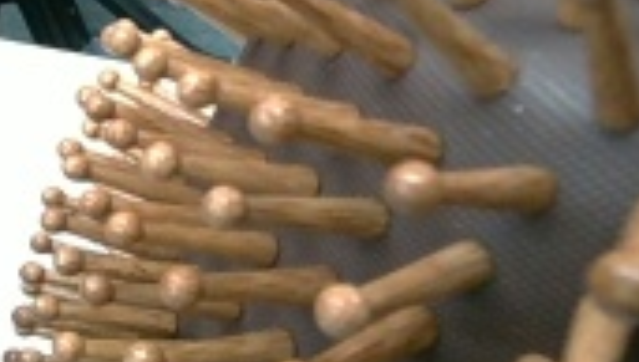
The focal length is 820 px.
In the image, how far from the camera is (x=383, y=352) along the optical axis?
0.053m

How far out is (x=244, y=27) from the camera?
0.067 m

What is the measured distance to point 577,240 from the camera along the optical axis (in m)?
0.051

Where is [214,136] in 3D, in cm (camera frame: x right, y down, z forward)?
(-0.9, -0.4, 6.6)

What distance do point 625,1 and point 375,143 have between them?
0.016 metres

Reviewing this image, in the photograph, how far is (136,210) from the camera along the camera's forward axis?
0.067m

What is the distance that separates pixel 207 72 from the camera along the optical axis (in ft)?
0.206

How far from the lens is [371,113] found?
0.059 metres

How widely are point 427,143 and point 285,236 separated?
0.56 inches

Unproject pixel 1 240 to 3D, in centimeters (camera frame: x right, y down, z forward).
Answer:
(-13.9, 2.7, 34.0)

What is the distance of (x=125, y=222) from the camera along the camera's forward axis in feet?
0.216

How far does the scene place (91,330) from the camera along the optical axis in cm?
7.5

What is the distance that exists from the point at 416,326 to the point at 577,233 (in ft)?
0.036

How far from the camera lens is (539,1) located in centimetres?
5.7

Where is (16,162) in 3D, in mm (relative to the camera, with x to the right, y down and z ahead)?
(-148, -9, 379)
